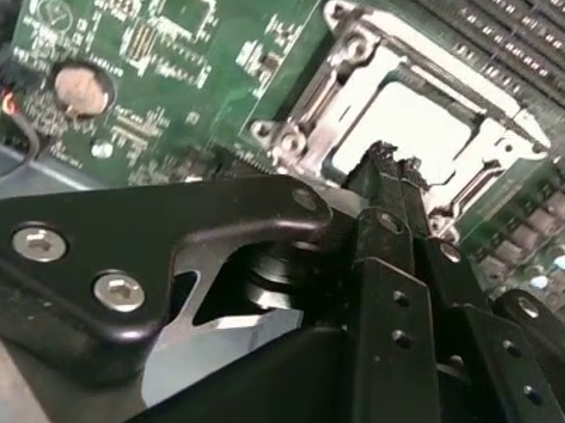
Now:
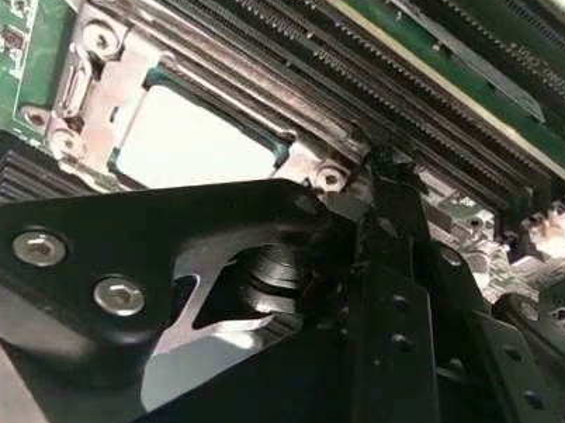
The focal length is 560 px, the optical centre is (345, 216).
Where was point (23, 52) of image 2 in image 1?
[271, 74]
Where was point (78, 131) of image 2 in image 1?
[306, 133]
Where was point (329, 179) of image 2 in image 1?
[507, 148]
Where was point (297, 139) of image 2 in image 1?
[487, 116]
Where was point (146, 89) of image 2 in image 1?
[381, 87]
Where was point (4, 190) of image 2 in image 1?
hidden
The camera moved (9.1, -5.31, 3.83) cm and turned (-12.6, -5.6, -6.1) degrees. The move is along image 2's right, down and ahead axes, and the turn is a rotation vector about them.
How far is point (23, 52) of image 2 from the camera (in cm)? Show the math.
Same point in image 1: (271, 74)
Lens distortion: small
Without the rotation = (271, 74) rotated by (12.6, 5.6, 6.1) degrees = (346, -70)
Disparity in x = 346 - 23 = 323 px
Pixels from centre = 346 - 345 = 1 px
Depth = (focal length * move right - pixels from centre * move ahead) / disparity = (560 * 9.1 - 1 * 3.83) / 323 = (5096 - 3.83) / 323 = 5092.17 / 323 = 15.8 cm
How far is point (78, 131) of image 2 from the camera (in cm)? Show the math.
Same point in image 1: (306, 133)
Lens distortion: small
Without the rotation = (306, 133) rotated by (12.6, 5.6, 6.1) degrees = (377, 0)
Disparity in x = 377 - 78 = 299 px
Pixels from centre = 377 - 345 = 32 px
Depth = (focal length * move right - pixels from centre * move ahead) / disparity = (560 * 9.1 - 32 * 3.83) / 299 = (5096 - 122.56) / 299 = 4973.44 / 299 = 16.6 cm
